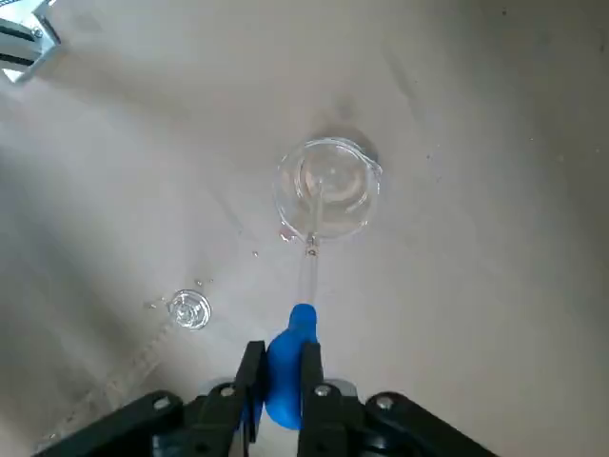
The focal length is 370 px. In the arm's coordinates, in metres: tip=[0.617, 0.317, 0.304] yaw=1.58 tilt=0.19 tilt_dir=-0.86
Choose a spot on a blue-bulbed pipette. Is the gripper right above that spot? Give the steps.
Blue-bulbed pipette: at (284, 372)
Going straight down, the gripper lands at: (285, 359)
Error right in the picture ~ 0.003 m
Error up in the picture ~ 0.005 m (as if seen from straight overhead; perspective puts the point's pixel below the landing spot)
Picture right, in the arm's axes = (cos(yaw), sin(yaw)) = (cos(1.58), sin(1.58)) = (-0.009, 1.000)
Picture up, in the arm's axes = (-sin(yaw), cos(yaw)) = (-1.000, -0.009)
Move = error right * picture right + error up * picture up = 0.003 * (-0.009, 1.000) + 0.005 * (-1.000, -0.009) = (-0.005, 0.003) m
Goal = tip + move = (0.617, 0.317) + (-0.005, 0.003) = (0.612, 0.320) m
Length of the move = sqrt((-0.005)**2 + 0.003**2) = 0.006 m
Lined up (within 0.02 m)? 0.006 < 0.02, so yes
